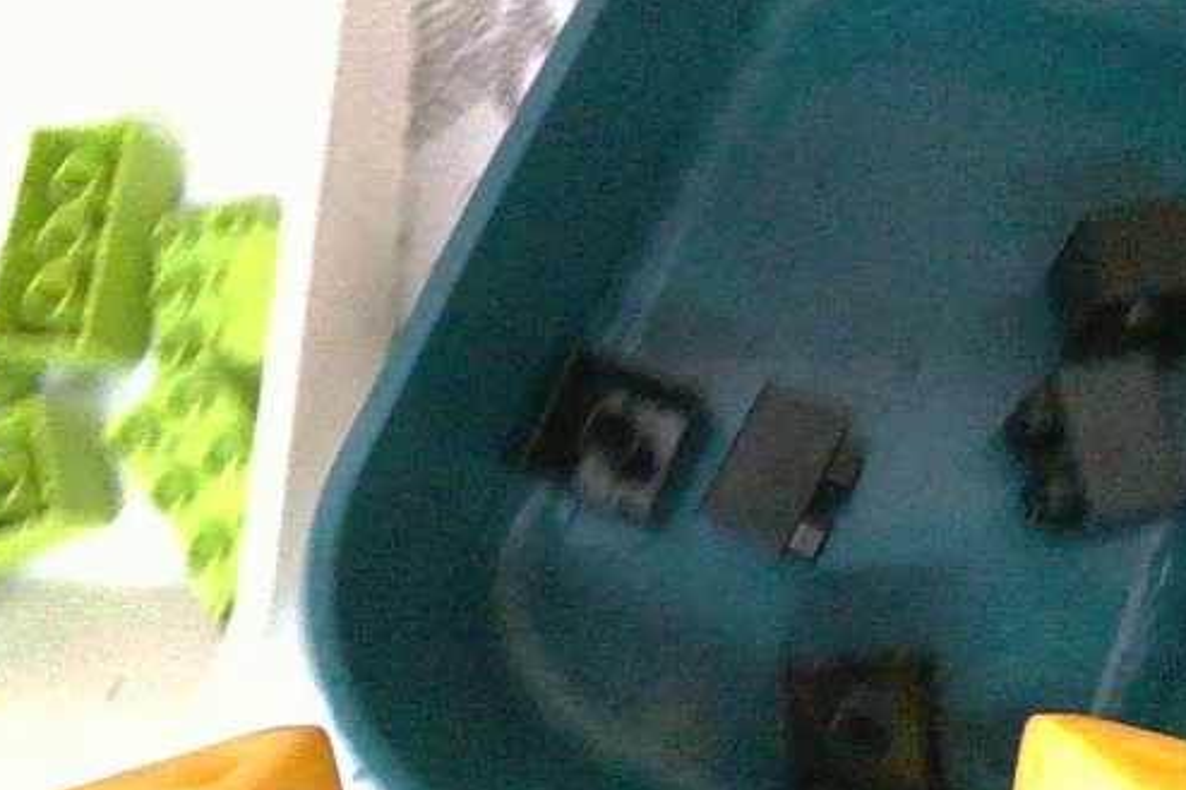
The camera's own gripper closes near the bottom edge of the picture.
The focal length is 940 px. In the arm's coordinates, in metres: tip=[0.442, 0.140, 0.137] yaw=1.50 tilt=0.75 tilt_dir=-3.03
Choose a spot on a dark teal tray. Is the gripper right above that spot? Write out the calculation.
Dark teal tray: at (411, 558)
Going straight down, the gripper lands at: (764, 731)
Error right in the picture ≈ -0.064 m
Error up in the picture ≈ 0.034 m
Picture right, in the arm's axes = (cos(yaw), sin(yaw)) = (cos(1.50), sin(1.50)) = (0.071, 0.997)
Picture up, in the arm's axes = (-sin(yaw), cos(yaw)) = (-0.997, 0.071)
Move = error right × picture right + error up × picture up = -0.064 × (0.071, 0.997) + 0.034 × (-0.997, 0.071) = (-0.038, -0.061) m
Target = tip + move = (0.442, 0.140) + (-0.038, -0.061) = (0.404, 0.079) m
Length of the move = √((-0.038)² + (-0.061)²) = 0.072 m
Lined up (within 0.02 m)? 0.072 ≥ 0.02, so no
